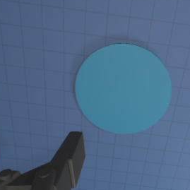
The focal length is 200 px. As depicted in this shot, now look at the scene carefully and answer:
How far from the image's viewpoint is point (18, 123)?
0.829 feet

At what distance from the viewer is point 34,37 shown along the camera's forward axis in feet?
0.691

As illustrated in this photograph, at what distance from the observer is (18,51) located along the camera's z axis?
0.220 meters

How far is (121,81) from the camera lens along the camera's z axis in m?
0.206

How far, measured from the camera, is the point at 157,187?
0.255m

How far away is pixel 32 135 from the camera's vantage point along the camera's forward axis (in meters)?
0.257

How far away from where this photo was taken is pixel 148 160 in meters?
0.241

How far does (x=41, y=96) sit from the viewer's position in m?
0.234
